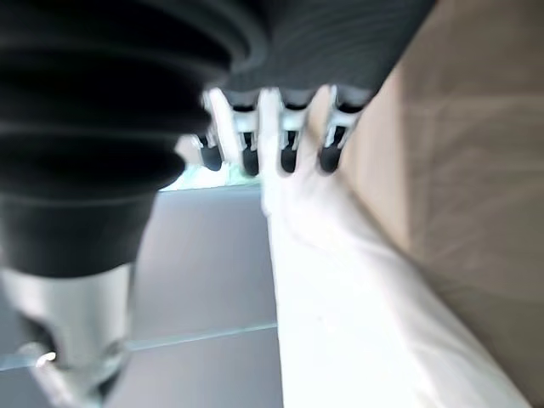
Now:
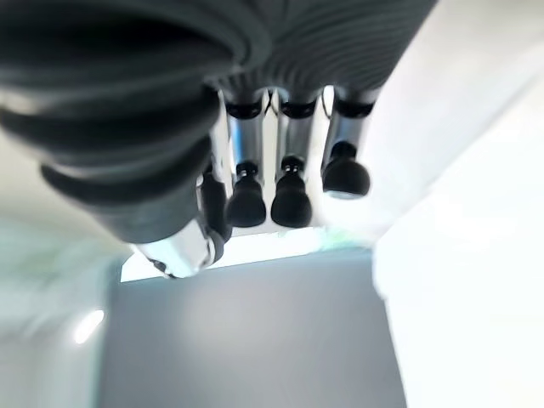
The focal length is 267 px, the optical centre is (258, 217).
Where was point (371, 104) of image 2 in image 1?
on the gripper
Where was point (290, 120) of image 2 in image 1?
on the gripper
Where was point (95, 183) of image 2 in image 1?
on the gripper
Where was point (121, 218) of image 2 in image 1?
on the gripper
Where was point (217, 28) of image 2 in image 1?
on the gripper
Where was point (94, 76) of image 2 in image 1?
on the gripper
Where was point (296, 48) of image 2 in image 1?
on the gripper
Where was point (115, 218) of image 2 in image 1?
on the gripper
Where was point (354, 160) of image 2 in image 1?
on the gripper
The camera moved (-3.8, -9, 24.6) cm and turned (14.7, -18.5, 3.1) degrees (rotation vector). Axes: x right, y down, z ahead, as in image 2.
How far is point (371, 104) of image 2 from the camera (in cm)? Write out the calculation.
Match in image 1: it moves with the camera, so can't triangulate
Depth ≈ 9.6 cm
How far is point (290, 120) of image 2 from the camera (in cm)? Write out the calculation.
Match in image 1: it moves with the camera, so can't triangulate
Depth ≈ 11.3 cm
